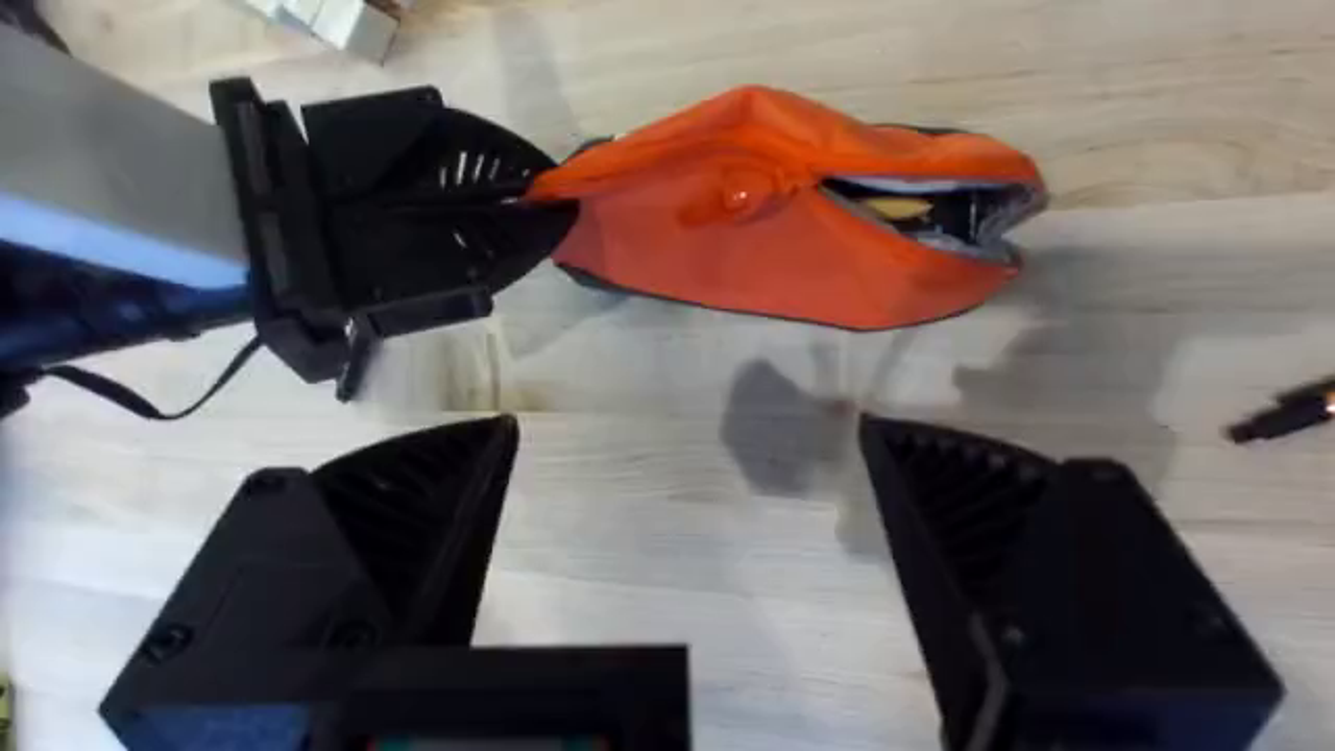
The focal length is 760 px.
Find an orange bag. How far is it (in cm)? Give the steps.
Position in the image: (777, 209)
Endpoints: (566, 163), (1014, 253)
Span in pixels = √((1014 - 566)² + (253 - 163)²) = 457 px
True span ≈ 18.7 cm
Distance = focal length × true span / span in pixels = 760 × 18.7 / 457 = 31.1 cm
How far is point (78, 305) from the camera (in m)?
0.255
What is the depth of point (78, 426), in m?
0.578
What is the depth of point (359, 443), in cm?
47.7
